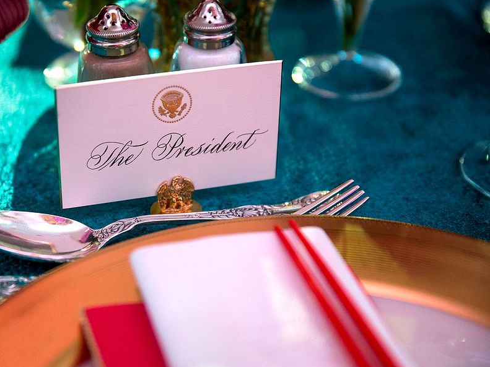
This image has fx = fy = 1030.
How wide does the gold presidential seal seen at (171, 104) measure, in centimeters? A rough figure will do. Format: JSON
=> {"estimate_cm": 2}
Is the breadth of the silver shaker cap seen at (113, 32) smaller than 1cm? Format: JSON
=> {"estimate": false}
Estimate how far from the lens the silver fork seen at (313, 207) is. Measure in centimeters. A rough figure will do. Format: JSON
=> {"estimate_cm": 44}
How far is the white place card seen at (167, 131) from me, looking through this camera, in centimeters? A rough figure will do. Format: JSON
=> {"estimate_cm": 44}
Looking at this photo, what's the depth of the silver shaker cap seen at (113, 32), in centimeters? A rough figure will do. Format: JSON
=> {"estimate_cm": 43}
